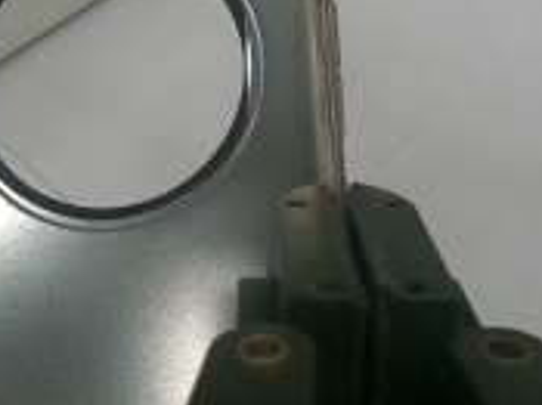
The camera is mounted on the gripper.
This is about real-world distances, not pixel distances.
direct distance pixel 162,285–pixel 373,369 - 4 centimeters
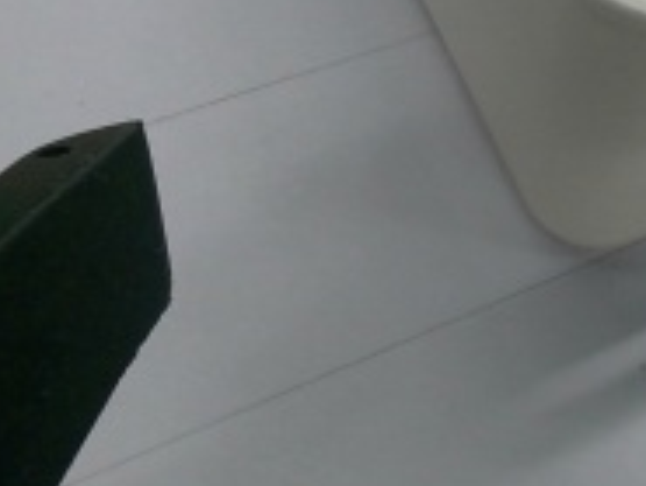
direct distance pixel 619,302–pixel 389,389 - 6 centimeters
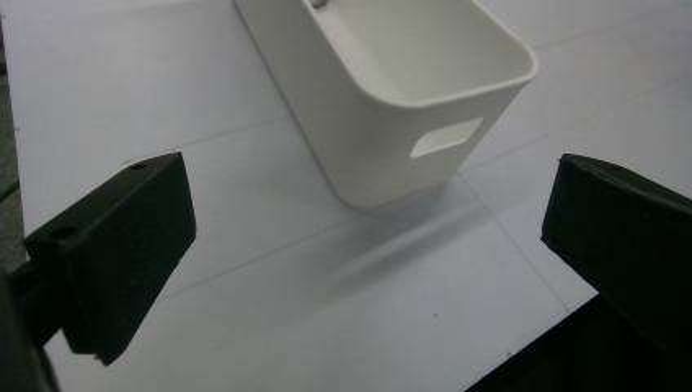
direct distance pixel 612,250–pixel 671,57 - 46 centimeters
